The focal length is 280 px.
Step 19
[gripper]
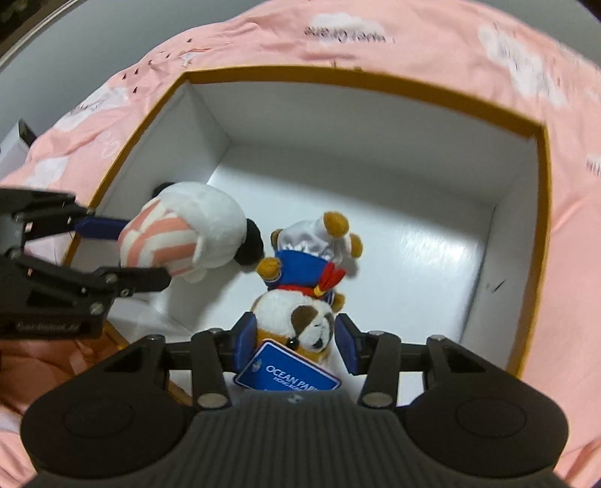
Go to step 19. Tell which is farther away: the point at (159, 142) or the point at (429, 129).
the point at (159, 142)
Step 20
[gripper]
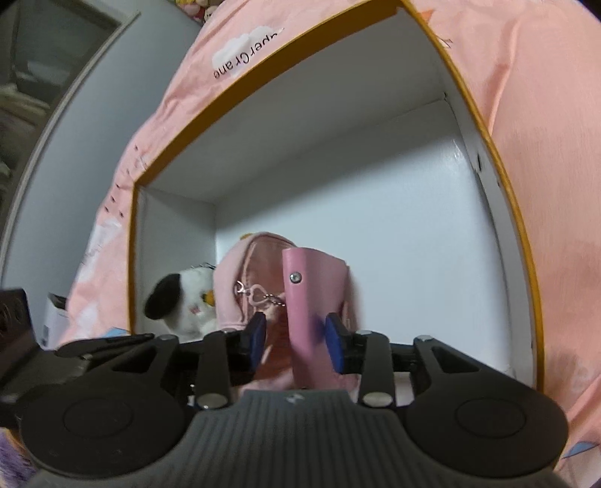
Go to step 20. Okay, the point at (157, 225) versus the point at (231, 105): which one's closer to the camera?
the point at (231, 105)
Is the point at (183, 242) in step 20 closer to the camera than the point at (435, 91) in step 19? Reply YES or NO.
NO
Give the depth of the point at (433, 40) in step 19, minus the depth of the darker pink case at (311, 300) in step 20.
8 inches
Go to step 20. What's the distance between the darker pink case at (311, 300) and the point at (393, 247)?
4 inches
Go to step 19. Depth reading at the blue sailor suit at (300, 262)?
7 inches
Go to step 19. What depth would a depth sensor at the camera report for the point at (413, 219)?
9 inches
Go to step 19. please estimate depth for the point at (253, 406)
2 inches
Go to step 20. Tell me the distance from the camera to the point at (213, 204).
14 inches
